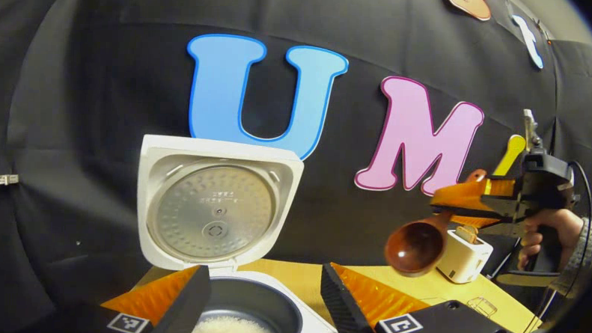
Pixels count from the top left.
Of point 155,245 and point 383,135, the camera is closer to point 155,245.
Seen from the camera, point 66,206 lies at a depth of 43.0 centimeters.
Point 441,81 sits 50.8 centimeters from the camera.
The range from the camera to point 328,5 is 42.7 centimeters.
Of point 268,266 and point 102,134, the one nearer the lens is point 102,134.
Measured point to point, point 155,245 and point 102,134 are 38.8 centimeters apart.
